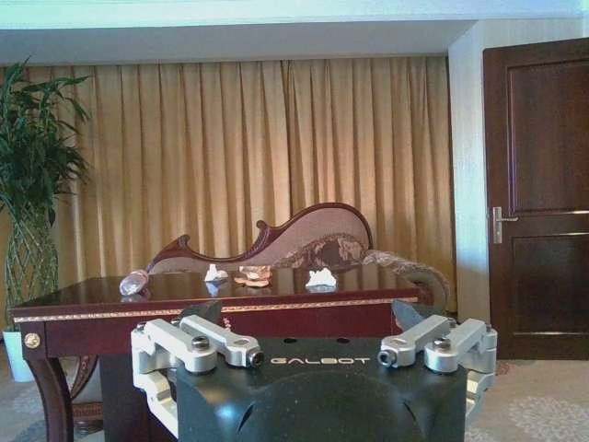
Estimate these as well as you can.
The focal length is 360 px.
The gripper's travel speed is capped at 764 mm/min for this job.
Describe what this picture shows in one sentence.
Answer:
A robot gripper faces a dark reddish wooden table holding a few small items, with a carved sofa, long curtains, a tall potted plant and a wooden door behind it.
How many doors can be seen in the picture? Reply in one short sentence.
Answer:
There is one door in the picture.
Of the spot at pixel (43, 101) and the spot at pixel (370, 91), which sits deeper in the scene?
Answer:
The spot at pixel (370, 91) is deeper.
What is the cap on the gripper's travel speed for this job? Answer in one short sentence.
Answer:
The travel speed is capped at 764 mm/min.
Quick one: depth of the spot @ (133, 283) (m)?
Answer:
1.13 m or so.
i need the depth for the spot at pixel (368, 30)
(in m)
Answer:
About 2.55 m from the camera.
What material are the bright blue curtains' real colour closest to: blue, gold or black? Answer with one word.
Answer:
Gold
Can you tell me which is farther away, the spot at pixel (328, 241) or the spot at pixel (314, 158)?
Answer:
It's the spot at pixel (314, 158).
